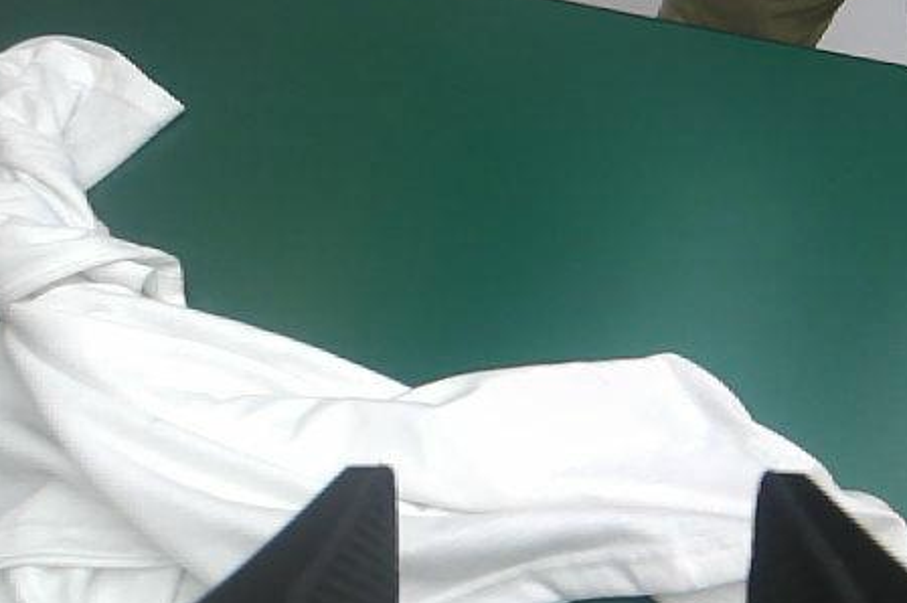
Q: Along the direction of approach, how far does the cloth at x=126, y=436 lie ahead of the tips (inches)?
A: Around 12.3 inches
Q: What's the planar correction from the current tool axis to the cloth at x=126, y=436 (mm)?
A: Left: 207 millimetres and down: 164 millimetres
